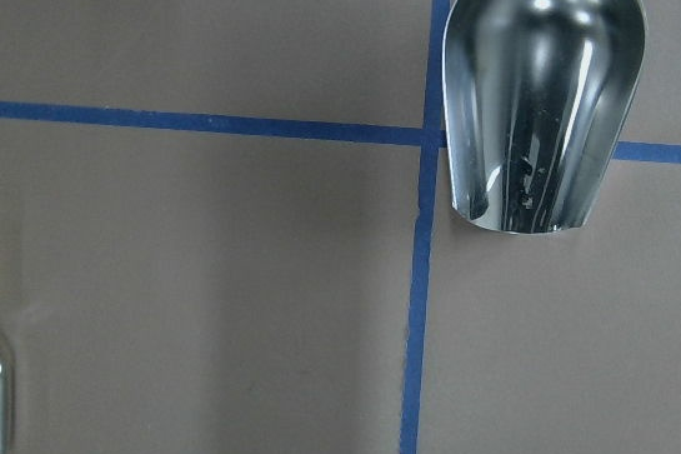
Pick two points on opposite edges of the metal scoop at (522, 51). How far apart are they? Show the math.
Real size ≈ 9.6 cm
Edges: (444, 51), (642, 51)
Apparent size = 642 − 444 = 198 px
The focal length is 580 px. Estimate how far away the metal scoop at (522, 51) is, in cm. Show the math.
Depth = focal length × real size / apparent size = 580 × 9.6 / 198 = 28.1 cm
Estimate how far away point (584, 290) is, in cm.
32.2
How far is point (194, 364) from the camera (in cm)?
33.6
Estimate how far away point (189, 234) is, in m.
0.34
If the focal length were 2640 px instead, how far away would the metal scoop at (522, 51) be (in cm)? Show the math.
Depth = focal length × real size / apparent size = 2640 × 9.6 / 198 = 128.0 cm
